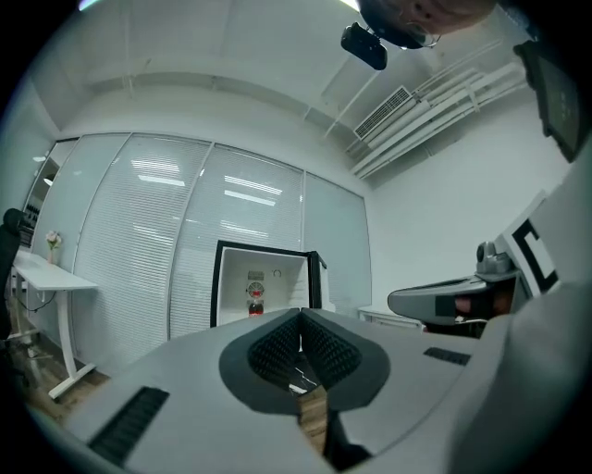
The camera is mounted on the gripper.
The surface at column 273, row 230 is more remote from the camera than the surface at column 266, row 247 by 70 cm.
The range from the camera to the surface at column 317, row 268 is 62 cm.
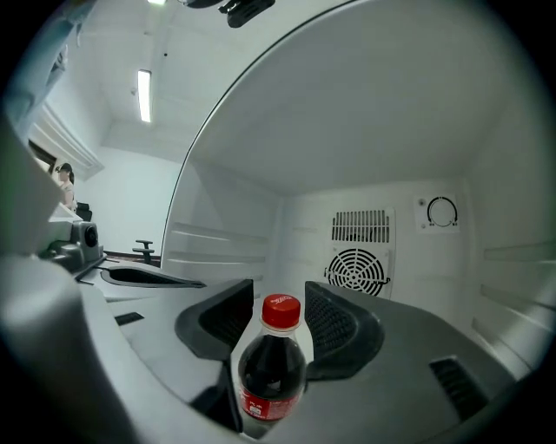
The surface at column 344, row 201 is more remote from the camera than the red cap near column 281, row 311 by 13 cm.
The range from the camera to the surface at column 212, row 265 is 22 cm.
